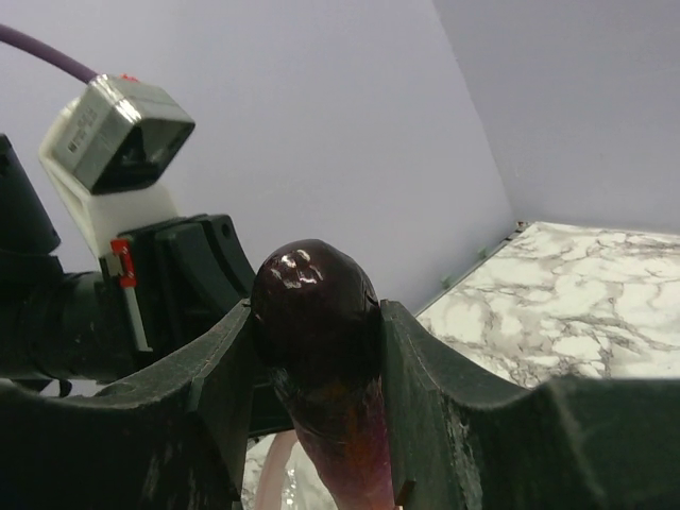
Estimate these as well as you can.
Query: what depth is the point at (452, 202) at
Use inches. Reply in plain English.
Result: Looking through the camera, the point at (452, 202) is about 31.7 in away.
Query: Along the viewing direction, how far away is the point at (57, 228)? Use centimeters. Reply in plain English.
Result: The point at (57, 228) is at a depth of 53.0 cm.
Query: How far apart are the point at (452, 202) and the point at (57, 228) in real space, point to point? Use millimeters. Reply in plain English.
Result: The actual distance between the point at (452, 202) and the point at (57, 228) is close to 643 mm.
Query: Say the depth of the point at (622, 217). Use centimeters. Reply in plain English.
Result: The distance between the lens and the point at (622, 217) is 67.3 cm.
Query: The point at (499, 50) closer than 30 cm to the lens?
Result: no
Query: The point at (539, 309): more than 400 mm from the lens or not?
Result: yes
